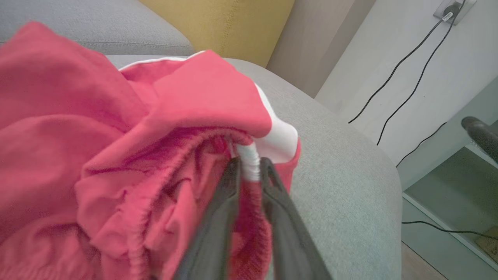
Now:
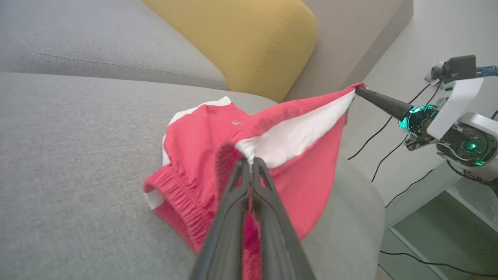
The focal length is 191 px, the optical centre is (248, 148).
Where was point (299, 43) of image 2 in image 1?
out of view
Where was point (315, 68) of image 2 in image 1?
[302, 17]
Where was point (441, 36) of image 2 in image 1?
out of view
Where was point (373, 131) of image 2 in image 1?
[376, 86]
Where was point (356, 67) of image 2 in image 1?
[351, 7]
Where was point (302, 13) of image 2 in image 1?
out of view
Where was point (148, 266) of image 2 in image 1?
out of view
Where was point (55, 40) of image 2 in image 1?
out of view
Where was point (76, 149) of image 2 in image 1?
out of view
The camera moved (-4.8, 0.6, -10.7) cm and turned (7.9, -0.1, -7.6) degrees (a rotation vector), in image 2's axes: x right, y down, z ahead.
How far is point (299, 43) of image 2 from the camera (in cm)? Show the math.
Match in image 1: out of view, so can't triangulate
Depth ≈ 71.2 cm
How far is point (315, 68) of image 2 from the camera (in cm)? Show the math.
Match in image 1: (302, 17)
Lens distortion: small
Without the rotation = (302, 17) rotated by (-7.9, 0.1, 7.6) degrees = (312, 60)
Shift in y = 60 − 68 = -8 px, too small to triangulate
Depth ≈ 85.4 cm
